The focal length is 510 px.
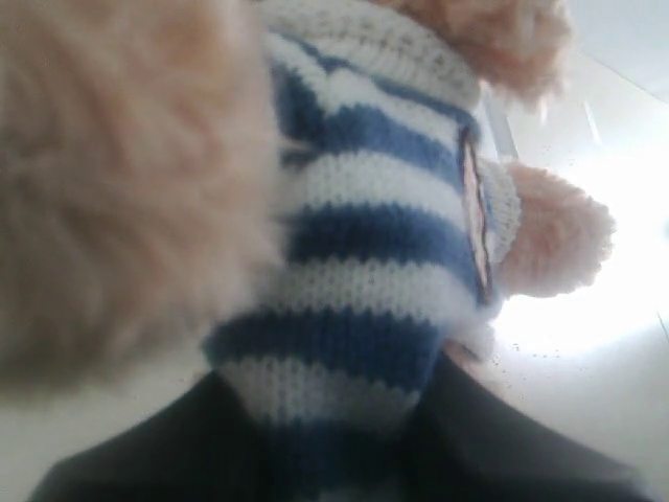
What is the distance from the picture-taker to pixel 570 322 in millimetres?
570

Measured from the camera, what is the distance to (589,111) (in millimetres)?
911

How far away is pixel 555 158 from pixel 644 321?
0.258 m

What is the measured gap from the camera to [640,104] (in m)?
1.217

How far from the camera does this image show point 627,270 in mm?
757

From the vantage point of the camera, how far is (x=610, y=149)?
91.8cm

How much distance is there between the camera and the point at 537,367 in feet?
1.591

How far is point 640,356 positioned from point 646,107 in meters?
0.815

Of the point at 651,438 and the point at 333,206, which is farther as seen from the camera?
the point at 651,438

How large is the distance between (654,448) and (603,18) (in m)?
0.763

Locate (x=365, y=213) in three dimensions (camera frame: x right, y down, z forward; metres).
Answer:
(0.005, -0.002, 0.076)

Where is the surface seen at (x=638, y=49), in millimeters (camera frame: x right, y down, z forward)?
(655, -382, 1114)

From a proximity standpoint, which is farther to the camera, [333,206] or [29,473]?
[29,473]

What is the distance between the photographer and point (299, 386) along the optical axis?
0.249 feet

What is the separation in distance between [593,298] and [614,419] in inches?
5.71

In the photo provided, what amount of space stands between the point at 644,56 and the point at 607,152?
0.411 m

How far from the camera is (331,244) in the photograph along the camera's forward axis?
0.077 m

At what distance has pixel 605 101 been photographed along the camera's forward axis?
1009 mm

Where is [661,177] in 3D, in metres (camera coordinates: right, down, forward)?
(0.685, -0.105, 1.085)

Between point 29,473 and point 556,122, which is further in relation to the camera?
point 556,122

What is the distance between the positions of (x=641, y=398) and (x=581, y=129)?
0.432m

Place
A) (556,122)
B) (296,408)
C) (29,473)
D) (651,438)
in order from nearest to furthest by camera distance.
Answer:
(296,408)
(29,473)
(651,438)
(556,122)

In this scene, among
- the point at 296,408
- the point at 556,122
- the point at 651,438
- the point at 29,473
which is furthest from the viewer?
the point at 556,122
